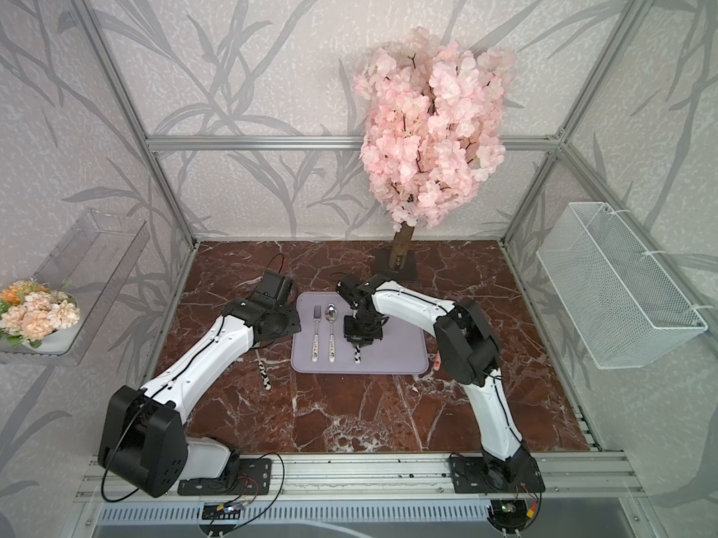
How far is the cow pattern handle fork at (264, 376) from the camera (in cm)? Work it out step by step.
Physical size: about 9.1 cm
Opposite edges: (258, 360), (269, 392)
Size in pixels = sqrt((269 - 258)^2 + (392 - 360)^2) = 34 px
Focal length: about 330 px
Depth = focal length * physical size / size in pixels = 330 * 9.1 / 34 = 88.3 cm
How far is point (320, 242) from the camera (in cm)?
122.7
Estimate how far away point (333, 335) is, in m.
0.974
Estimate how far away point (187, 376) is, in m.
0.465
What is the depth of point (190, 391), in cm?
45.4
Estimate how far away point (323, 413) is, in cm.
84.4
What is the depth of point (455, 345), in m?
0.554
